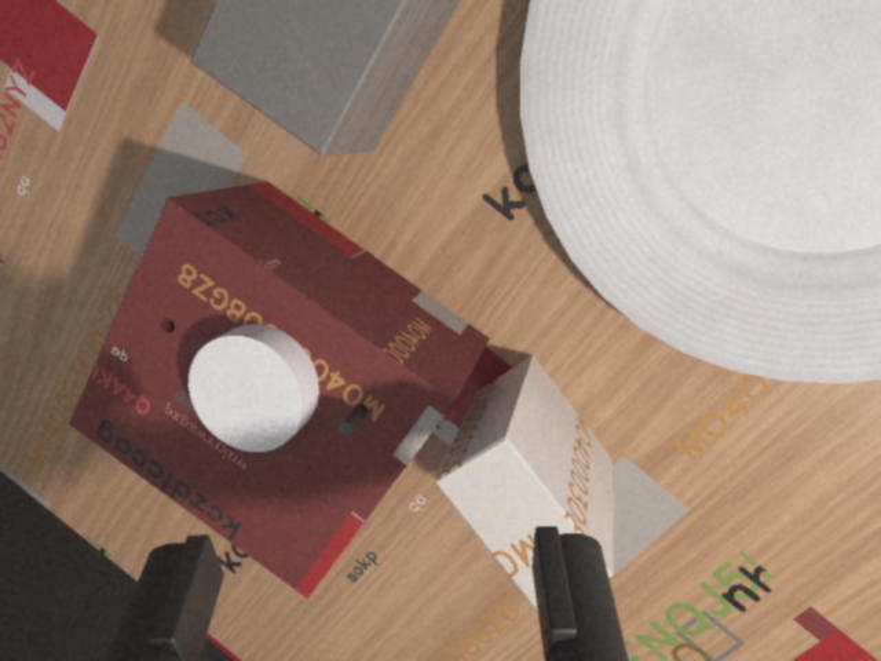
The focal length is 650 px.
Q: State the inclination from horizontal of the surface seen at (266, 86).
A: about 0°
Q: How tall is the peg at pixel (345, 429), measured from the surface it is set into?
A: about 13 mm
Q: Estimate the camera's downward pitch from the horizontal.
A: about 68°
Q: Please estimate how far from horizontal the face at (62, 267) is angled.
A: about 0°
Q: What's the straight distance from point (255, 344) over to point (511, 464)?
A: about 81 mm
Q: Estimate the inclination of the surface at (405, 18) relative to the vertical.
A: about 1°
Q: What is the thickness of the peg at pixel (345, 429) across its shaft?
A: about 4 mm
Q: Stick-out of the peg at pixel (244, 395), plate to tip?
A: about 12 mm
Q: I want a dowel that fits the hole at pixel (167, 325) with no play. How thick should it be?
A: about 5 mm
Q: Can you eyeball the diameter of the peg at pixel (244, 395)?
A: about 37 mm
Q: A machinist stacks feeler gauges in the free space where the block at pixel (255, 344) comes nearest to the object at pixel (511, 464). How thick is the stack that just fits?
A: about 8 mm
